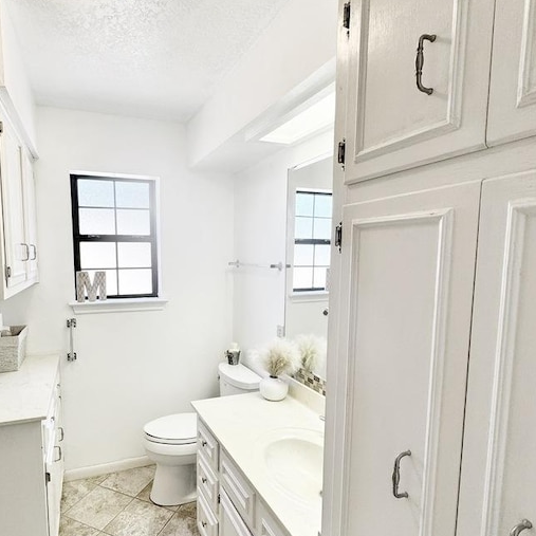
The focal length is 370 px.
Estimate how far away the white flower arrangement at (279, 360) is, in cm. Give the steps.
Opposite edges: (259, 358), (300, 358)
True size ≈ 23.2 cm
Apparent size = 300 - 259 = 41 px
Distance from the camera = focal length × true size / apparent size = 370 × 23.2 / 41 = 209.4 cm
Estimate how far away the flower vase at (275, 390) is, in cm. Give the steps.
Opposite edges: (259, 389), (288, 389)
True size ≈ 16.3 cm
Apparent size = 288 - 259 = 29 px
Distance from the camera = focal length × true size / apparent size = 370 × 16.3 / 29 = 208.0 cm
